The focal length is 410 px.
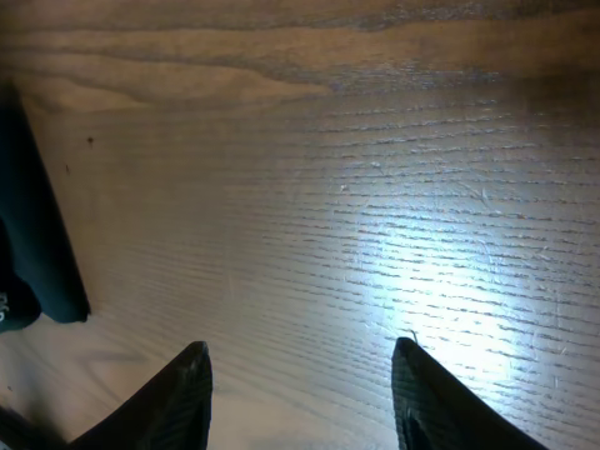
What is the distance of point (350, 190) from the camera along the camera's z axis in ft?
0.547

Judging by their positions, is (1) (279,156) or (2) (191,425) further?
(1) (279,156)

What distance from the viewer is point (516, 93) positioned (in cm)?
12.6

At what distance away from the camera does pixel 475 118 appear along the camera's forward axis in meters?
0.134

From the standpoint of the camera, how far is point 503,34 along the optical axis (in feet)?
0.400

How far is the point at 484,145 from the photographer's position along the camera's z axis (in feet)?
0.445

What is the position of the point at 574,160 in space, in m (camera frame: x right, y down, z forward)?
(0.085, -0.020, 0.125)

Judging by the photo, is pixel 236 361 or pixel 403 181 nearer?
pixel 403 181

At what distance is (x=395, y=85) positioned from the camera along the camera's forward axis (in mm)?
143

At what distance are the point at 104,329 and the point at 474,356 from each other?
27.5cm

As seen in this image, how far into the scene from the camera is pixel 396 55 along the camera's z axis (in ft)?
0.457

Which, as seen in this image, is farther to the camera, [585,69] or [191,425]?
[585,69]

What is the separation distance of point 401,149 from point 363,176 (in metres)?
0.019

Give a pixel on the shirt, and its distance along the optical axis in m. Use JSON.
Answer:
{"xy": [21, 225], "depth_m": 0.281}

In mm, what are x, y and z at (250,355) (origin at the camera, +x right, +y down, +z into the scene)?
(-29, 77, 238)

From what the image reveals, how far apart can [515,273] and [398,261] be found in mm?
43

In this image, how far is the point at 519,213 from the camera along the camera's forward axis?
138 mm

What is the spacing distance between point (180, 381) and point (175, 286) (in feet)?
0.612
